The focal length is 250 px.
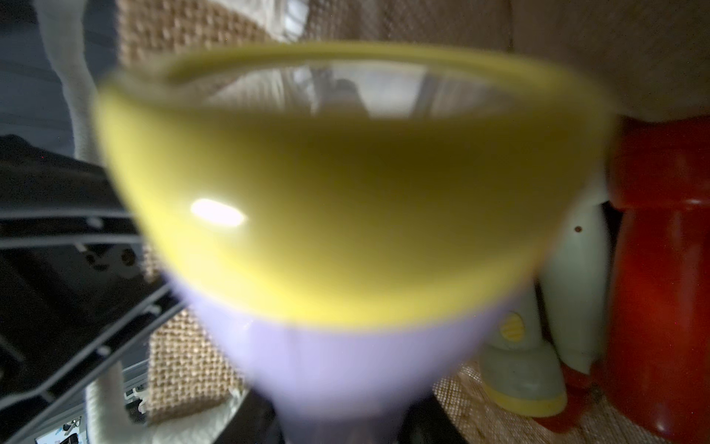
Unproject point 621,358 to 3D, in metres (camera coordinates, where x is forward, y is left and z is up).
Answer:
(0.123, -0.137, -0.065)

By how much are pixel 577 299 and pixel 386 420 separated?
0.463 feet

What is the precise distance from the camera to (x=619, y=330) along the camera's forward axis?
0.406 feet

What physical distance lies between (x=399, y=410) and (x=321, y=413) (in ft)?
0.07

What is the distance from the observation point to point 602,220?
5.42 inches

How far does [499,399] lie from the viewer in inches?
6.10

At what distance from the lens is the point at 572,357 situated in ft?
0.47

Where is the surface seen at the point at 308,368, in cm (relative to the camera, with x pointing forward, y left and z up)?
(6.6, 0.9, -3.7)

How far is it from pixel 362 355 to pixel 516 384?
0.459ft

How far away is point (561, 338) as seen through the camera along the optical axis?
0.480 ft

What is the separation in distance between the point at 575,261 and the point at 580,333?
1.51 inches

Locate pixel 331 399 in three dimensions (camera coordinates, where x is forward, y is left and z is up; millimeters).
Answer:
(65, 3, -44)

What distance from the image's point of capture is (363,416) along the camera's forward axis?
0.213 ft

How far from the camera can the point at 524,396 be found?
0.476ft

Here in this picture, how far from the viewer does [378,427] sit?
63 mm

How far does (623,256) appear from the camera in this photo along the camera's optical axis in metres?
0.12
